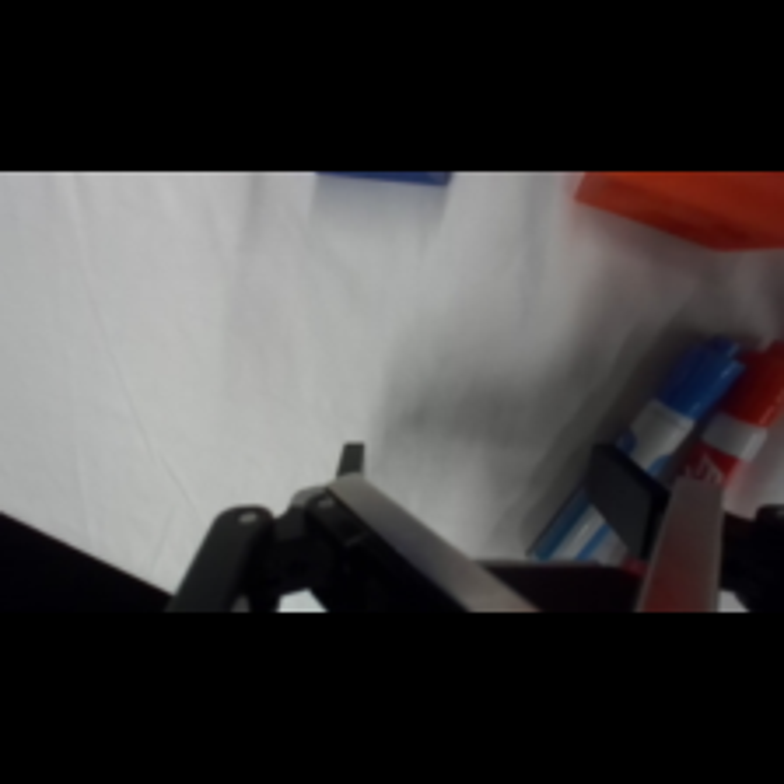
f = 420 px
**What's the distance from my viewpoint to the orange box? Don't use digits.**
eleven centimetres

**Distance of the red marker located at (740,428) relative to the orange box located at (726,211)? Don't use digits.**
eight centimetres

